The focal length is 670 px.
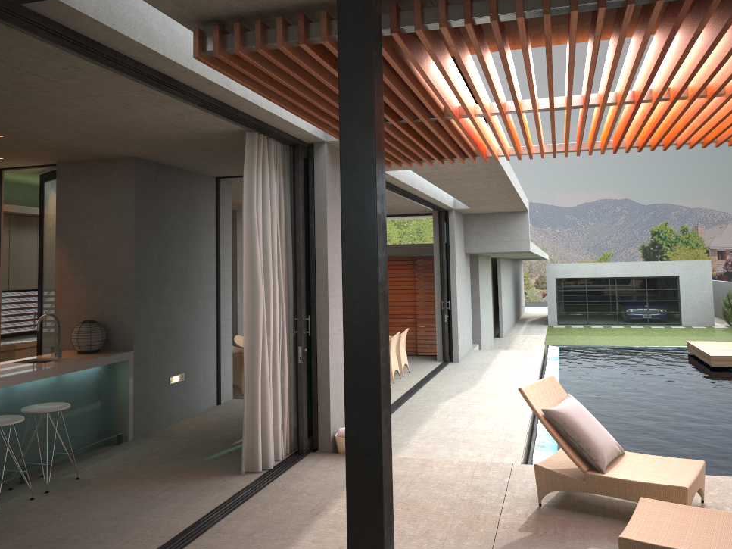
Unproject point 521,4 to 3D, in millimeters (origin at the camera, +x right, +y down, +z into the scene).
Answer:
(666, -1156, 2781)

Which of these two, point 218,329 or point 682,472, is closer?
point 682,472

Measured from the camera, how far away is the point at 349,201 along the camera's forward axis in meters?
2.18

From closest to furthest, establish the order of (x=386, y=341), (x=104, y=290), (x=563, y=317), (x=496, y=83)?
(x=386, y=341)
(x=496, y=83)
(x=104, y=290)
(x=563, y=317)

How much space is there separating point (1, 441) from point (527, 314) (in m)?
34.0

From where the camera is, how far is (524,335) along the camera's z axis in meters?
26.1

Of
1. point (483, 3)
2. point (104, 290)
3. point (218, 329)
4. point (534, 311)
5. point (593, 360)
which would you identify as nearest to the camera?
point (483, 3)

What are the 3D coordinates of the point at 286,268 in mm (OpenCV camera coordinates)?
(-762, -61, 6424)

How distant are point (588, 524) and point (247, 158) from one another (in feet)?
12.7

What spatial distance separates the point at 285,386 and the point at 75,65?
11.4 feet

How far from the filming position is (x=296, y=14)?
3.19 meters

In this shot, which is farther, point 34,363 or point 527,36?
point 34,363

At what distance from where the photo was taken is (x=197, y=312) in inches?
327

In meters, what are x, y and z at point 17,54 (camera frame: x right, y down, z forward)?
(-1.98, -1.24, 3.69)

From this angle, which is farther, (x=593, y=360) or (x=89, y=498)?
(x=593, y=360)

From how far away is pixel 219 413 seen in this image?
8.28 m

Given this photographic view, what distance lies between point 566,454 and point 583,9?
3601 millimetres

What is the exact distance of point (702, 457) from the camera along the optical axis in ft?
23.5

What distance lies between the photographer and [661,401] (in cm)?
1001

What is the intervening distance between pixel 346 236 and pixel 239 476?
13.5 ft

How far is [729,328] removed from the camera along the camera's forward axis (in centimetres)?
2758

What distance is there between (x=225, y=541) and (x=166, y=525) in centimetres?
50

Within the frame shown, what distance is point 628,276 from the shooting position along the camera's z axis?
29485mm
